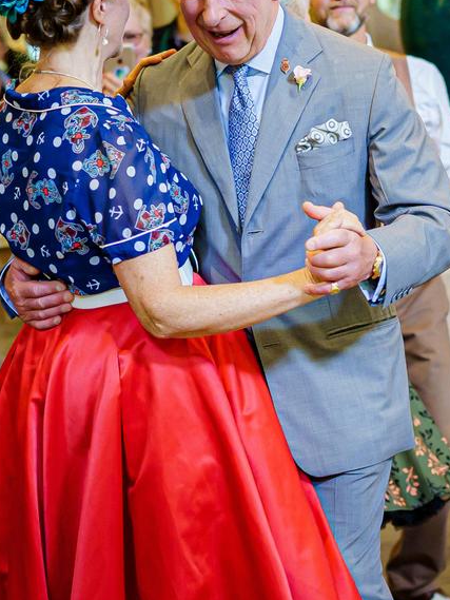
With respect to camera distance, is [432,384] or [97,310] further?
[432,384]

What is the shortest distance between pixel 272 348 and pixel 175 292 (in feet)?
0.98

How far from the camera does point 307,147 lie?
2.10 metres

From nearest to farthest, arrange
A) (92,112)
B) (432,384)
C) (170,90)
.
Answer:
(92,112)
(170,90)
(432,384)

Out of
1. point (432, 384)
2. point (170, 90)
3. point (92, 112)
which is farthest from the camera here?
point (432, 384)

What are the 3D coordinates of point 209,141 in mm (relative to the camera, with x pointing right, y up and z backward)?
(-27, 271, -2150)

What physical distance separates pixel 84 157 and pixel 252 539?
640mm

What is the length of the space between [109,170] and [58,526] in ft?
1.94

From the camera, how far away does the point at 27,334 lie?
2.16 meters

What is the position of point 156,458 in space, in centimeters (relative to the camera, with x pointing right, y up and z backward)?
(-11, -25, -194)

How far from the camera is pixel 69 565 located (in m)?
2.03

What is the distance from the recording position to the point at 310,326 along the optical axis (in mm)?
2134

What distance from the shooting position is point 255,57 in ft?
7.05

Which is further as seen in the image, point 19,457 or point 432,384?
point 432,384

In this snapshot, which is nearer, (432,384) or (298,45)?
(298,45)

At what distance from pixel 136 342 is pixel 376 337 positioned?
1.43ft

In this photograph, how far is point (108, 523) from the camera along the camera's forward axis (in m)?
1.95

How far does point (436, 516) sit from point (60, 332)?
1.53 metres

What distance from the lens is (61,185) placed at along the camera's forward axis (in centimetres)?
189

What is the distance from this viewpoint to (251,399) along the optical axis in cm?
205

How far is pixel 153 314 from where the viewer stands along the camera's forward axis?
1.90 m

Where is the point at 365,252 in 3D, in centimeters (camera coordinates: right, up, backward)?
(21, 7, -189)

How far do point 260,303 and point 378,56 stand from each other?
1.69 feet
